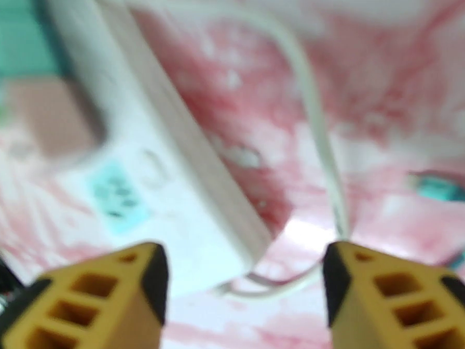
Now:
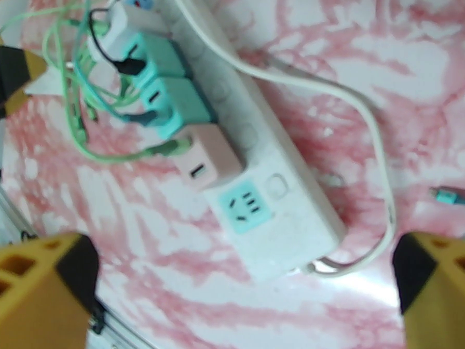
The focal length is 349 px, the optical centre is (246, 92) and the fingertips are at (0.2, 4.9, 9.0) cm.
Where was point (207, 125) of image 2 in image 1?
[46, 80]
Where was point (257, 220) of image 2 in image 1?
[134, 218]
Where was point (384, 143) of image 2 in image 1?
[325, 96]
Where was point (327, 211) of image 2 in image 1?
[233, 209]
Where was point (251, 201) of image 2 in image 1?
[122, 190]
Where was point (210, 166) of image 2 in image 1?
[34, 142]
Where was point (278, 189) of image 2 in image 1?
[153, 175]
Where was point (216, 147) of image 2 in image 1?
[50, 112]
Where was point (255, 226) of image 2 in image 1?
[133, 227]
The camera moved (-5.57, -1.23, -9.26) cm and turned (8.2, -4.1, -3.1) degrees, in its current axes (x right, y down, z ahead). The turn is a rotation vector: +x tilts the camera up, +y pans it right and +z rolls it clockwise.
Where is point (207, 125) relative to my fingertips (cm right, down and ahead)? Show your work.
In image 1: (46, 80)
Lens distortion: too large to triangulate
Estimated depth ≈ 23.3 cm
Right of the camera = (x - centre x) · depth / focal length = (207 - 246) · 23.3 / 349 = -2.6 cm
Down from the camera = (y - centre y) · depth / focal length = (125 - 92) · 23.3 / 349 = 2.2 cm
Offset = (right, down, depth) - fingertips = (-2.6, 2.2, 23.3) - (0.2, 4.9, 9.0) = (-2.8, -2.7, 14.3) cm
Between the fingers? no
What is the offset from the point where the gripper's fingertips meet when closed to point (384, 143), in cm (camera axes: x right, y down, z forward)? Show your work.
In image 1: (325, 96)
Lens distortion: too large to triangulate
Estimated depth ≈ 23.0 cm
Right of the camera ≈ 9.8 cm
Down from the camera ≈ 3.6 cm
Offset = (right, down, depth) - fingertips = (9.8, 3.6, 23.0) - (0.2, 4.9, 9.0) = (9.6, -1.3, 14.0) cm
Between the fingers? no
